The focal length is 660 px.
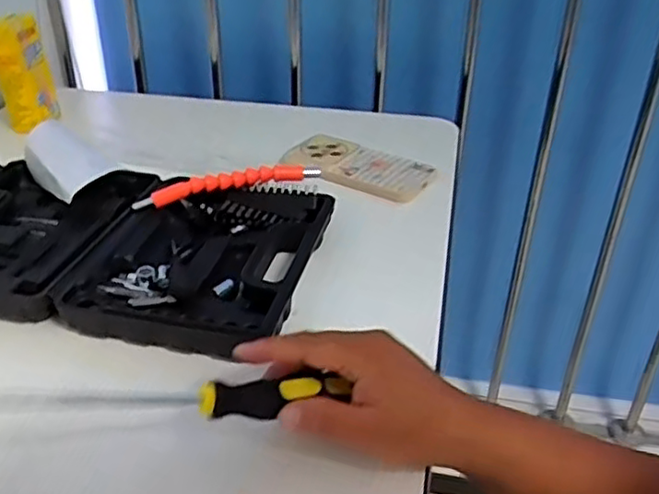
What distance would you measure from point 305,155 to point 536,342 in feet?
2.393

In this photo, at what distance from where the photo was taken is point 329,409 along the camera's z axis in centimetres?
36.5

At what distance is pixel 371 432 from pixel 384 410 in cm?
1.5

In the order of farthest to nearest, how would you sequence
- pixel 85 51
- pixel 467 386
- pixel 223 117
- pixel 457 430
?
pixel 467 386 → pixel 85 51 → pixel 223 117 → pixel 457 430

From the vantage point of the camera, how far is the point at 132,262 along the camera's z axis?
53.3 centimetres

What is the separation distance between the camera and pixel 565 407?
1.281 m

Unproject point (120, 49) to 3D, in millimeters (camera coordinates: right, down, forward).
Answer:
(-341, -322, 1066)

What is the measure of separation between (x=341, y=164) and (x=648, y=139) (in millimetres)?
490

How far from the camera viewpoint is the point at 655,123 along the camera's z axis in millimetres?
915

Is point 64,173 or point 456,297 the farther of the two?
point 456,297

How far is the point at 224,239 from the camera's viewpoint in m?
0.579

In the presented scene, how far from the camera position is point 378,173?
2.285ft

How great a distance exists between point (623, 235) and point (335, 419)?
0.885 m

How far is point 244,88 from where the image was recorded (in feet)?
3.400

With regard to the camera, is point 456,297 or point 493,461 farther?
point 456,297

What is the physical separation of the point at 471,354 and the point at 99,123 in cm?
79.3

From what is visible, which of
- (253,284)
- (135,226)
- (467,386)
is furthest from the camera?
(467,386)

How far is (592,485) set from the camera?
0.375 metres

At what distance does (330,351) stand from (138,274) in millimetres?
224

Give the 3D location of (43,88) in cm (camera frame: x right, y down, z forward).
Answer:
(-35.2, -19.4, 80.3)

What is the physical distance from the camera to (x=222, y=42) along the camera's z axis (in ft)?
3.239

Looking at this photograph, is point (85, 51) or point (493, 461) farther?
point (85, 51)

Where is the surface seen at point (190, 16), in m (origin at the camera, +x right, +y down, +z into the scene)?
(-0.207, -0.344, 0.977)
